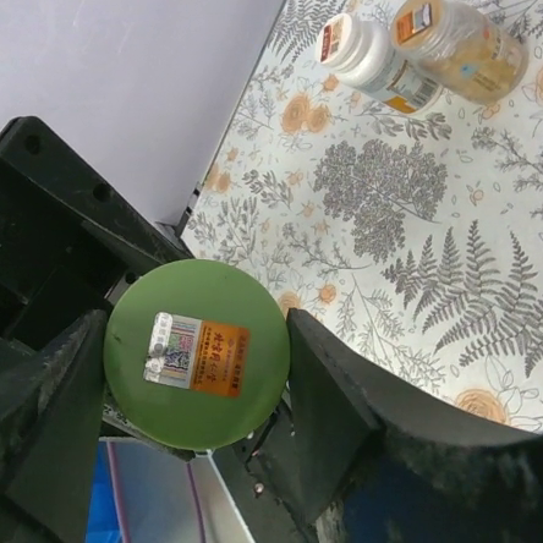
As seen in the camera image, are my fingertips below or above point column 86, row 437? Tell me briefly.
The fingertips appear above point column 86, row 437 in the camera image.
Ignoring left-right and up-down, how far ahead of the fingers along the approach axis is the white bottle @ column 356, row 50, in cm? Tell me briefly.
About 28.2 centimetres, forward only.
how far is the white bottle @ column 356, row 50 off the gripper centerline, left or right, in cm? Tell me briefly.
Close to 11.5 centimetres to the right.
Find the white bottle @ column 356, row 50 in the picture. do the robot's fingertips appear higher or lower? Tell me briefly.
In the picture, the robot's fingertips appear lower than the white bottle @ column 356, row 50.
